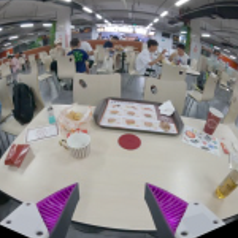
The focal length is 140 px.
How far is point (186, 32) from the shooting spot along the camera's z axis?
16.613ft

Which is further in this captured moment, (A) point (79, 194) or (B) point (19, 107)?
(B) point (19, 107)

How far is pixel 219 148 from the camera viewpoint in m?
0.532

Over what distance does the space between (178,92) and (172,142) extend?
57.2 cm

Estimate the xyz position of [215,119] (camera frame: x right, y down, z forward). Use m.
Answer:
(0.477, -0.010, 0.566)

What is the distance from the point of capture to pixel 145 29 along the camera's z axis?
6111mm

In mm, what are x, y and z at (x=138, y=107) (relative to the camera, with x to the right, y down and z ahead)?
(113, -70, 788)

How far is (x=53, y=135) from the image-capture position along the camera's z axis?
1.796 ft

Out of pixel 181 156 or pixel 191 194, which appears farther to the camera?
pixel 181 156

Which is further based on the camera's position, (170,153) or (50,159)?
(170,153)

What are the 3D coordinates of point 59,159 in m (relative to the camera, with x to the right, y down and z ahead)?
(-0.210, 0.139, 0.441)

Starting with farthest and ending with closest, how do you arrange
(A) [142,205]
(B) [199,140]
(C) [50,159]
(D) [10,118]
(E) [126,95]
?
(E) [126,95], (D) [10,118], (B) [199,140], (C) [50,159], (A) [142,205]

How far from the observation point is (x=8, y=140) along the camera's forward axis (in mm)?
1289

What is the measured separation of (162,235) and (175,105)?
1049 mm

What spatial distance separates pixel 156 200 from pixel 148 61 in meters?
2.589

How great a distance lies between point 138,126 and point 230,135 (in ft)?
1.976

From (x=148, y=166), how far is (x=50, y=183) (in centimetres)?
32.9

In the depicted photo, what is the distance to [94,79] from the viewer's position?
38.04 inches

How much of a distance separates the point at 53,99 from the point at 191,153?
2.824 metres

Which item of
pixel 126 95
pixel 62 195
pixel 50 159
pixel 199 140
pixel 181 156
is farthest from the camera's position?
pixel 126 95

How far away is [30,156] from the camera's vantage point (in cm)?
43.5

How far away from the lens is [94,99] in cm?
100.0

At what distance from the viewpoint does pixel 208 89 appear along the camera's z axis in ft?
5.762
